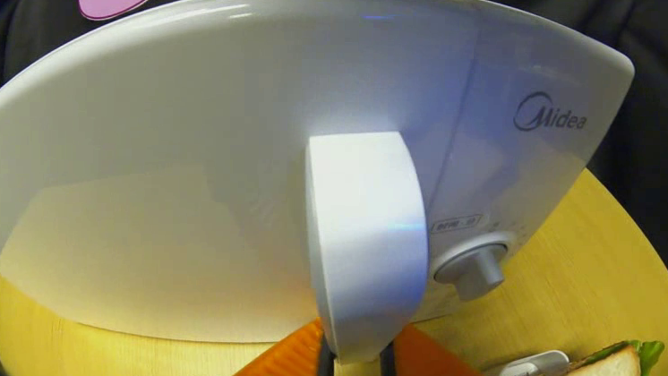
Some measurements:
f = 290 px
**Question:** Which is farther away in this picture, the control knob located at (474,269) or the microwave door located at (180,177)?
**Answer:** the control knob

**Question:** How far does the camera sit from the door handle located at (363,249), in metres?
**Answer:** roughly 0.054m

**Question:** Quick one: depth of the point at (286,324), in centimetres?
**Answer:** roughly 15.2cm

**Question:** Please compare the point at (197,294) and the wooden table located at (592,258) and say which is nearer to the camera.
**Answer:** the point at (197,294)

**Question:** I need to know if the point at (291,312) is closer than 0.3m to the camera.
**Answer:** yes

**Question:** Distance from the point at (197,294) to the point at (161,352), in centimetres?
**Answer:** roughly 15.5cm

